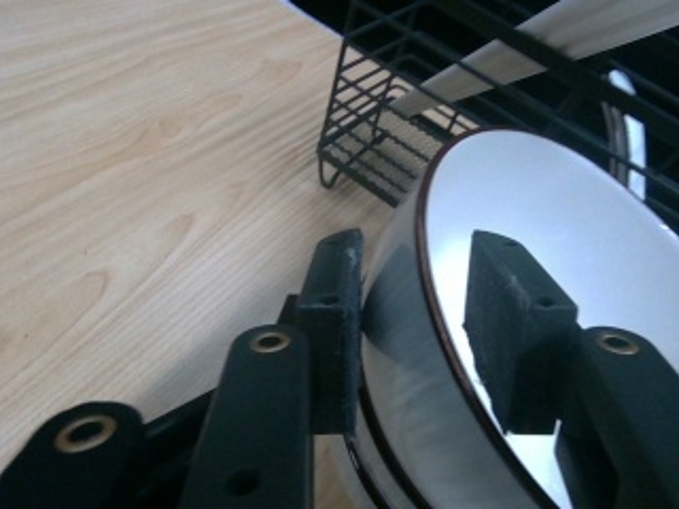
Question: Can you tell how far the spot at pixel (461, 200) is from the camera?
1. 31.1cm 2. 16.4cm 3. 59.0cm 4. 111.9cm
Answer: 2.

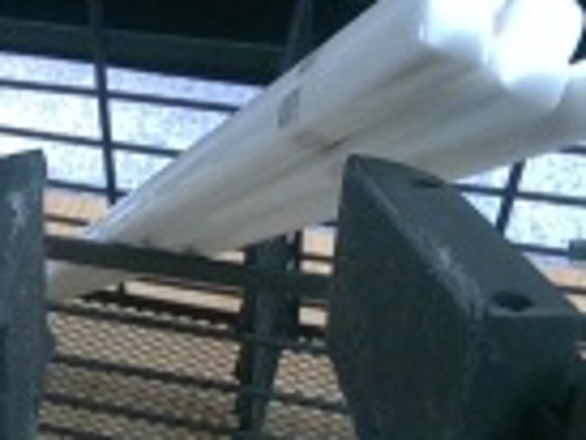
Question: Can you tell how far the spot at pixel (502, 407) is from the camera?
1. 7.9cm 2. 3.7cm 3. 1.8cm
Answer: 1.

